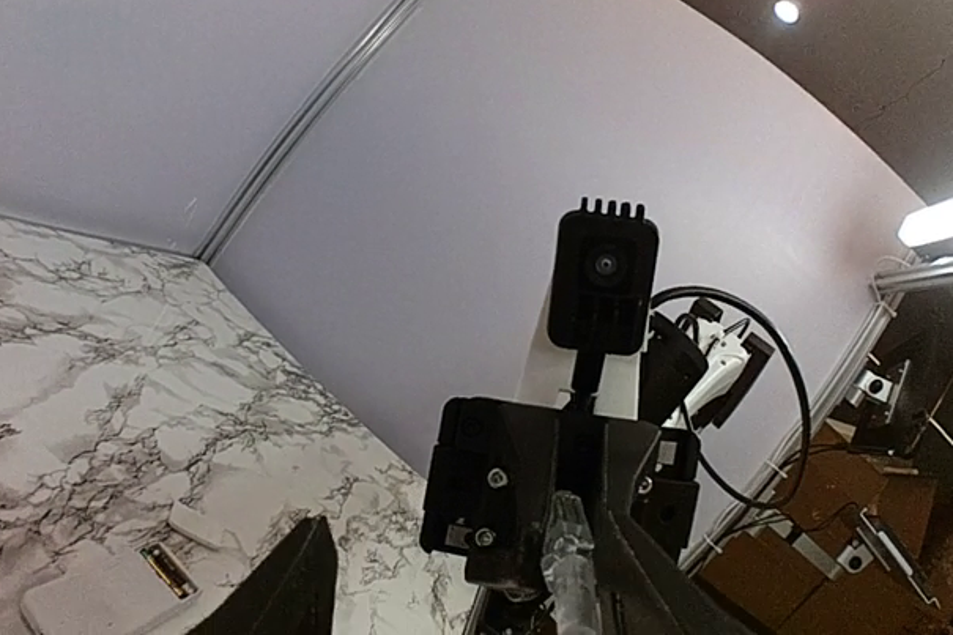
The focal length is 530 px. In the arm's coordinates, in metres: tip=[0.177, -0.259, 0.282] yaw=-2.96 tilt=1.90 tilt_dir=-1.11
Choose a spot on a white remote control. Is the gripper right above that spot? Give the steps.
White remote control: at (90, 599)
Where the gripper would land: below the image
Error right in the image ≈ -0.087 m
Error up in the image ≈ 0.126 m
Image right, in the arm's axes = (cos(yaw), sin(yaw)) = (cos(-2.96), sin(-2.96)) = (-0.984, -0.181)
Image up, in the arm's axes = (-sin(yaw), cos(yaw)) = (0.181, -0.984)
Move = error right · image right + error up · image up = -0.087 · (-0.984, -0.181) + 0.126 · (0.181, -0.984) = (0.108, -0.108) m
Target = tip + move = (0.177, -0.259) + (0.108, -0.108) = (0.285, -0.367) m
Distance to move = √(0.108² + (-0.108)²) = 0.153 m
Lined up (within 0.02 m)? 0.153 ≥ 0.02, so no
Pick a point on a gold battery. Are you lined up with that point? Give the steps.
Gold battery: at (166, 569)
Where the gripper would land: below the image
Error right in the image ≈ -0.069 m
Error up in the image ≈ 0.199 m
Image right, in the arm's axes = (cos(yaw), sin(yaw)) = (cos(-2.96), sin(-2.96)) = (-0.984, -0.181)
Image up, in the arm's axes = (-sin(yaw), cos(yaw)) = (0.181, -0.984)
Move = error right · image right + error up · image up = -0.069 · (-0.984, -0.181) + 0.199 · (0.181, -0.984) = (0.104, -0.183) m
Target = tip + move = (0.177, -0.259) + (0.104, -0.183) = (0.281, -0.442) m
Distance to move = √(0.104² + (-0.183)²) = 0.210 m
Lined up (within 0.02 m)? 0.210 ≥ 0.02, so no
